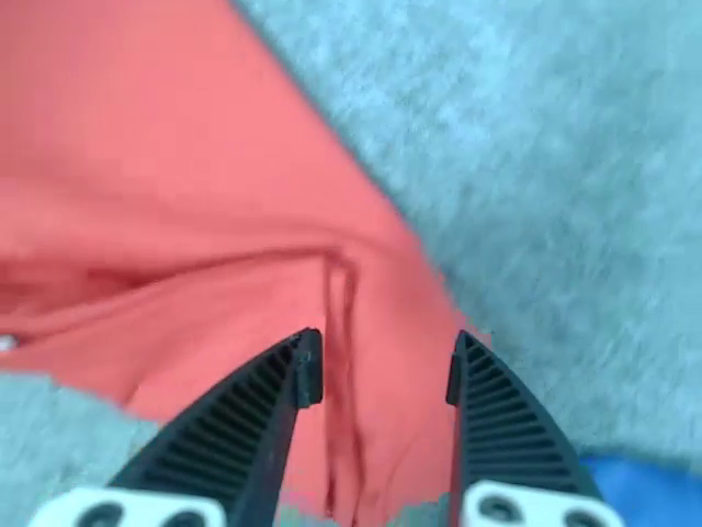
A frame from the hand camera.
Q1. Pixel (x=457, y=232) from pixel (x=226, y=469), distance?
Options: 7.4 cm | 14.1 cm
A1. 14.1 cm

Q2. Give me the depth of pixel (x=229, y=129).
Options: 18.0 cm | 8.5 cm
A2. 18.0 cm

Q3. Give me the depth of pixel (x=422, y=332).
Options: 12.0 cm | 6.9 cm | 20.8 cm
A3. 20.8 cm

Q4. Which is nearer in depth, pixel (x=226, y=469) or pixel (x=54, y=176)?
Options: pixel (x=54, y=176) | pixel (x=226, y=469)
A4. pixel (x=226, y=469)

Q5. Guess how far pixel (x=457, y=232) is from the lens.
Options: 9.8 cm | 20.1 cm
A5. 20.1 cm

Q6. Give the depth of pixel (x=552, y=215) relative to the camera.
Options: 36.6 cm | 20.5 cm
A6. 20.5 cm

Q7. depth of pixel (x=530, y=491)
Options: 12.0 cm | 7.3 cm
A7. 7.3 cm

Q8. Measure pixel (x=229, y=129) to pixel (x=54, y=176), straight line.
Options: 6.3 cm | 3.7 cm | 10.9 cm
A8. 6.3 cm

